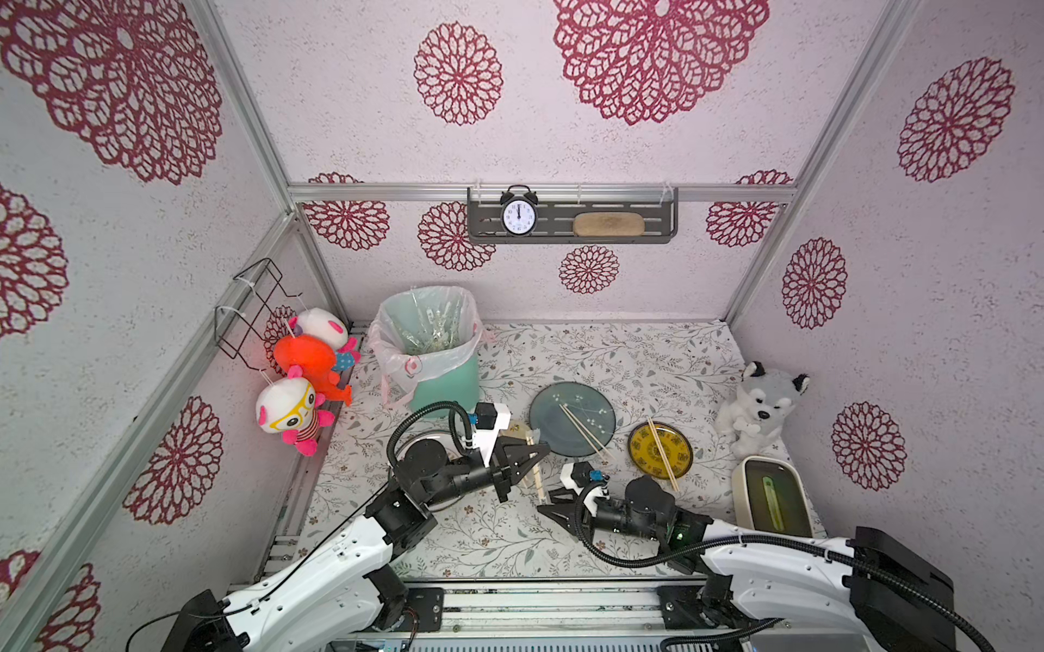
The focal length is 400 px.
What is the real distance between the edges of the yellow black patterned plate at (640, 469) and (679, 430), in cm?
14.2
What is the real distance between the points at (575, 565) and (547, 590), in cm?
7.2
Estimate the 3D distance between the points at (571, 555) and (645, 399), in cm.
44.7
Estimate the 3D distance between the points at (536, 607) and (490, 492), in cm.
24.2
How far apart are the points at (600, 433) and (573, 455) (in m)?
0.089
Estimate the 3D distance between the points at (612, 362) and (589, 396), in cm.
15.3
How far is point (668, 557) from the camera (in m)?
0.621
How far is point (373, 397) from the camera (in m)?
1.071
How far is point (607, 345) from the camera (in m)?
1.186
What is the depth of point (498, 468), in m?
0.581
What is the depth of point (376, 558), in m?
0.527
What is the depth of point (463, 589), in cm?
78.7
